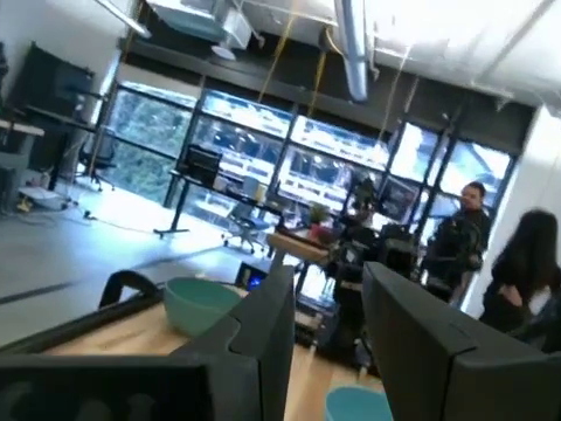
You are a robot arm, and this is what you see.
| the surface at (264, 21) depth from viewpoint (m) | 4.98 |
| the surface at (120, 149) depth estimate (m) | 5.66 |
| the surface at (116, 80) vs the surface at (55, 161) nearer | surface at (55, 161) |
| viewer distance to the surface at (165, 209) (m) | 5.48 |
